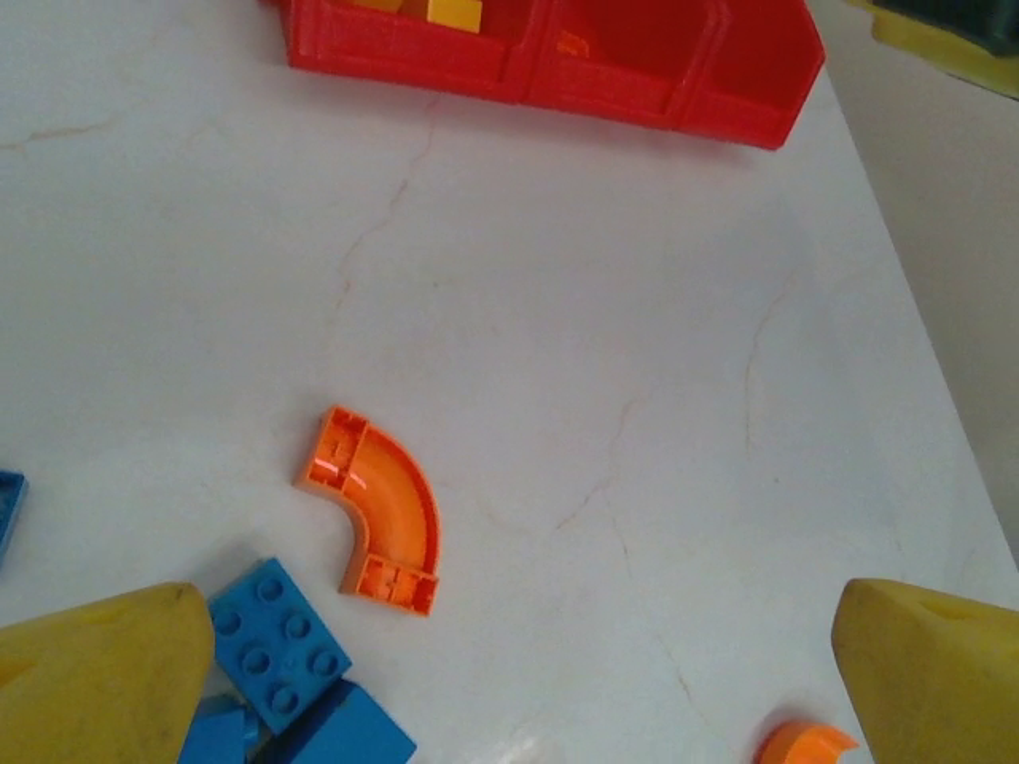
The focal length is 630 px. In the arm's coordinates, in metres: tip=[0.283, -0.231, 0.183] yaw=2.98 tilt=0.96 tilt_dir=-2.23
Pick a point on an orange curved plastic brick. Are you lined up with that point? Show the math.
Orange curved plastic brick: pixel (374, 510)
Spot straight below the gripper: (276, 614)
Gap right in the image: about 0.035 m
Gap up in the image: about 0.038 m
Image right, in the arm's axes = (cos(yaw), sin(yaw)) = (cos(2.98), sin(2.98)) = (-0.987, 0.161)
Image up, in the arm's axes = (-sin(yaw), cos(yaw)) = (-0.161, -0.987)
Move = gap right * image right + gap up * image up = 0.035 * (-0.987, 0.161) + 0.038 * (-0.161, -0.987) = (-0.041, -0.032) m
New position = tip + move = (0.283, -0.231) + (-0.041, -0.032) = (0.242, -0.263) m
Length of the move = sqrt((-0.041)^2 + (-0.032)^2) = 0.052 m
Lined up (within 0.02 m)? 0.052 >= 0.02, so no
